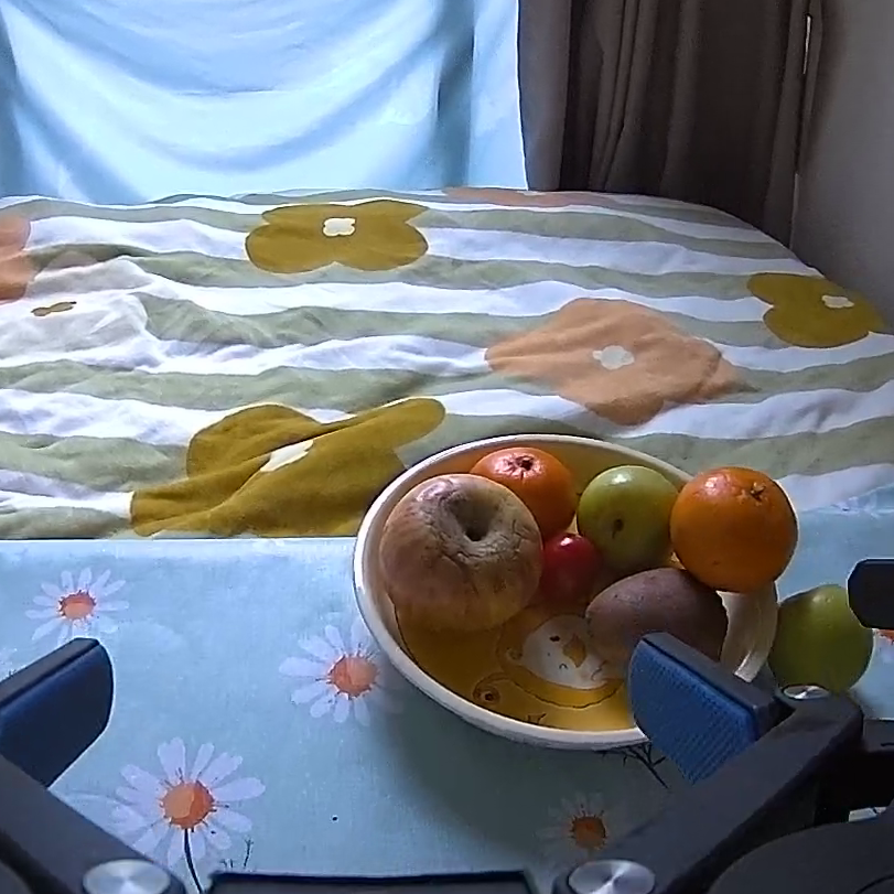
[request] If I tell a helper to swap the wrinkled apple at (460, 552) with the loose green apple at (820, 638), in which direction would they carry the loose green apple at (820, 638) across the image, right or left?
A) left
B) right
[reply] A)
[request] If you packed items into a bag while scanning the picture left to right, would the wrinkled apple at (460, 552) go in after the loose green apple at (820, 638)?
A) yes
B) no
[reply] B)
